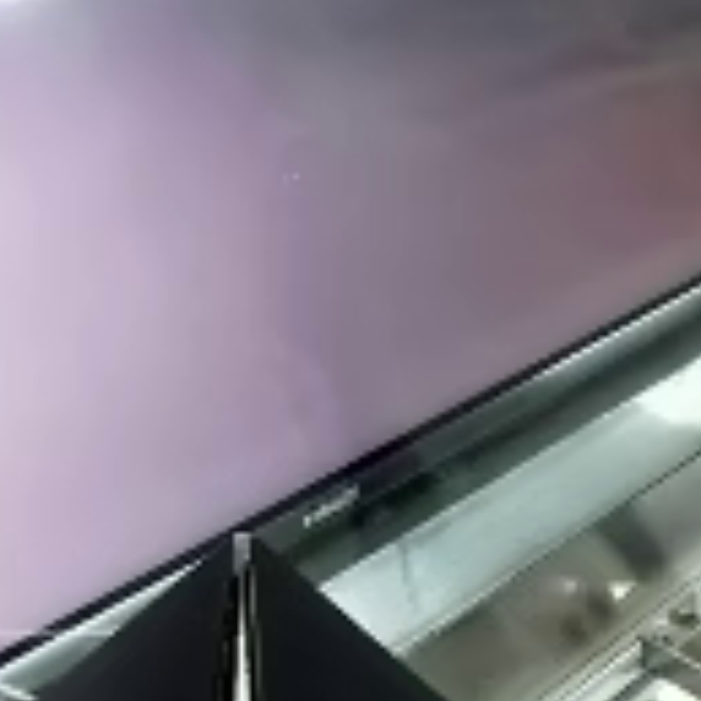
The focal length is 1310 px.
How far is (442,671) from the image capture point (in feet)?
1.674

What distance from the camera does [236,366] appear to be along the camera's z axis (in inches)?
17.92

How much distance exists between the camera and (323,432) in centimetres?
48.2

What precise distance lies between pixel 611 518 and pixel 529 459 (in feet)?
0.195

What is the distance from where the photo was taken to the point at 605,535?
1.880 feet

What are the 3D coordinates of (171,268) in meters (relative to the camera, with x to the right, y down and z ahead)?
(-0.060, -0.027, 0.436)

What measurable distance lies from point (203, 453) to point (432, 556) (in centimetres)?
10.9

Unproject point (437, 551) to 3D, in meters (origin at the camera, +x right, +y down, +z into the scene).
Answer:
(0.033, 0.077, 0.505)

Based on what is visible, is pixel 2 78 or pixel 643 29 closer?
pixel 2 78

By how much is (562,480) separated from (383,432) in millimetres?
89

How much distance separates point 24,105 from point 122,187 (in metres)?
0.042

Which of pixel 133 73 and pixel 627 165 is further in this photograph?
pixel 627 165

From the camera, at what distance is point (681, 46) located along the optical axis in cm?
61.4

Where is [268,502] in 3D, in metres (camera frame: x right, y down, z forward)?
(-0.029, 0.054, 0.463)

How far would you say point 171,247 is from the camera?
0.436 m

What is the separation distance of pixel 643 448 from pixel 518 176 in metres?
0.132

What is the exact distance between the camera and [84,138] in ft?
1.356

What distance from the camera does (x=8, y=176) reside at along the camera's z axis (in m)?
0.396

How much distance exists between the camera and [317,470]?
1.577 ft

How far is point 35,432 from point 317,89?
16.5 cm
